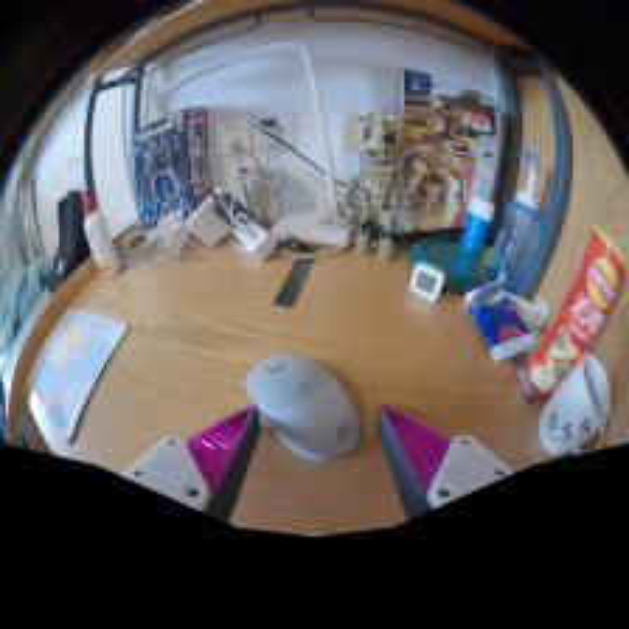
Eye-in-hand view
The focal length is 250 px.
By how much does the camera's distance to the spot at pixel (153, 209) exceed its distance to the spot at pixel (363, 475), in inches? 12.2
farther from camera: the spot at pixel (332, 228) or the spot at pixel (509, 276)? spot at pixel (332, 228)
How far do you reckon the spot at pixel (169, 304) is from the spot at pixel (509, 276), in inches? 21.0
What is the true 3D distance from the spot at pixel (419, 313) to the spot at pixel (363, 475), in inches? 8.4
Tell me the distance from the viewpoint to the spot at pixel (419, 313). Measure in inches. 11.8
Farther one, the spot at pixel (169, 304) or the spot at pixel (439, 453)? spot at pixel (169, 304)
